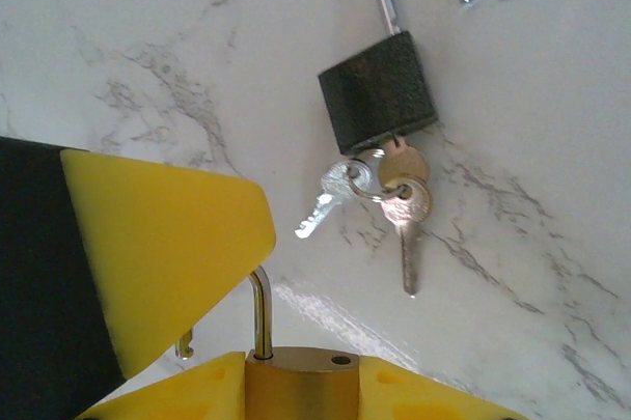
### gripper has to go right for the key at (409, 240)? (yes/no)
yes

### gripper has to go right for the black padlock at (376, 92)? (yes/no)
yes

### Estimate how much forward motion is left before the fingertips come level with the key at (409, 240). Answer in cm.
Approximately 4.6 centimeters.

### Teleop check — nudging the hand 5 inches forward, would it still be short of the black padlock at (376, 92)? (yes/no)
no

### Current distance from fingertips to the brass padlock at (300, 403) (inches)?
Approximately 0.5 inches.

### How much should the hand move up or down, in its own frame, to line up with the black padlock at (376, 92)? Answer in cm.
Up 5.5 centimeters.

